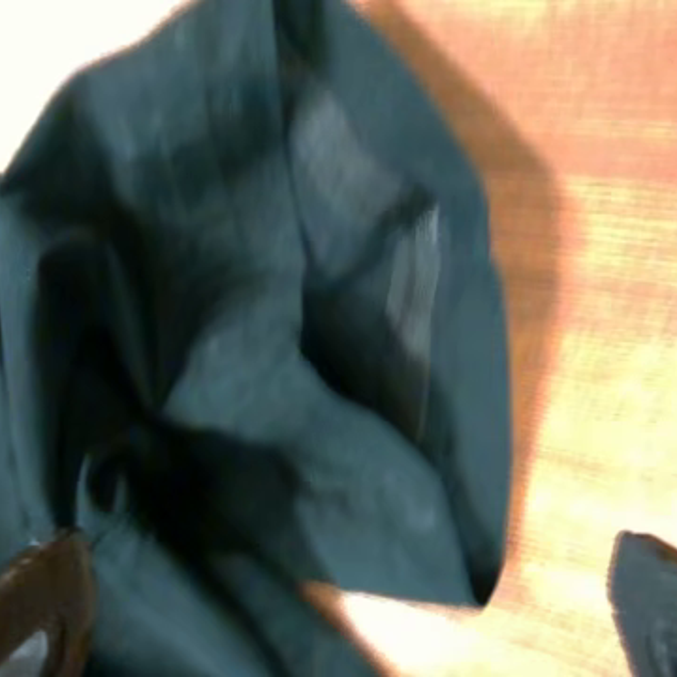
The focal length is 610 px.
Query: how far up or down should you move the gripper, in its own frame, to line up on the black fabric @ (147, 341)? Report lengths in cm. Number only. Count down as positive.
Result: 2.3
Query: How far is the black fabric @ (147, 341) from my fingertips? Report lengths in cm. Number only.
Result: 15.4
